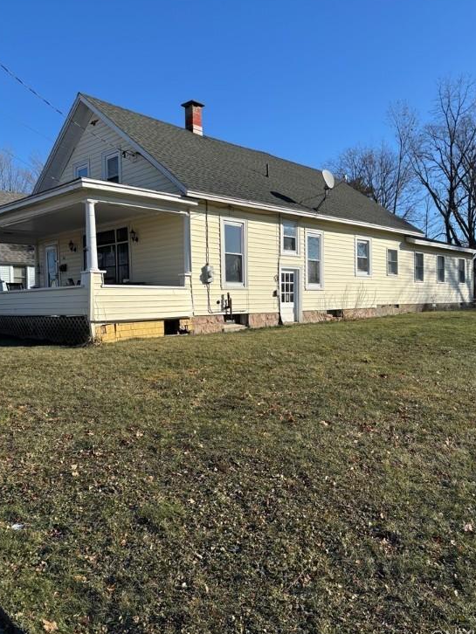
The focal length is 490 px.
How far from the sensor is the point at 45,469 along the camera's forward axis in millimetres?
3770

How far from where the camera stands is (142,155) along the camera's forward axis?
1307 cm

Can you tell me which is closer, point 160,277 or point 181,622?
point 181,622

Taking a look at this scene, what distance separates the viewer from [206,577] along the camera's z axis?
2568mm

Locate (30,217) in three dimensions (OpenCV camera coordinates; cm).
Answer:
(-517, -249, 1215)

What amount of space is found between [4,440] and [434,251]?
21.0m

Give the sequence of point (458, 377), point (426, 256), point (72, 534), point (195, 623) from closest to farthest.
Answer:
point (195, 623)
point (72, 534)
point (458, 377)
point (426, 256)

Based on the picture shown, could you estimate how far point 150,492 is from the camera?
343 centimetres

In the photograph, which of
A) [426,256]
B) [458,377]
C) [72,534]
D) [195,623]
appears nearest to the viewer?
[195,623]

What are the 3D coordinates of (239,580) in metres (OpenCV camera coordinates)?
(0.01, 1.39, 2.56)

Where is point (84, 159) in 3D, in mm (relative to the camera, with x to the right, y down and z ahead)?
(-4904, -5030, 15610)

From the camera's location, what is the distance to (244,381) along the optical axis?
6471 millimetres

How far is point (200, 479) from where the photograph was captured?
364cm

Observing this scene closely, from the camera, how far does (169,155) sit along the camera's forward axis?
43.8ft

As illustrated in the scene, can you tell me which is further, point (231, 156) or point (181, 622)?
point (231, 156)

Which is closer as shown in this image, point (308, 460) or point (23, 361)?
point (308, 460)

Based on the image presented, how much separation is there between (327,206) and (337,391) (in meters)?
11.5

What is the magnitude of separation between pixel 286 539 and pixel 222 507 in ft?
1.71

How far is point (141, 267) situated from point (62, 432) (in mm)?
9269

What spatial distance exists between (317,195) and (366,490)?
577 inches

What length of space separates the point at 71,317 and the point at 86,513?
25.5ft

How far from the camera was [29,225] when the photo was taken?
14.8 m

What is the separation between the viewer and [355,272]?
17.0 meters
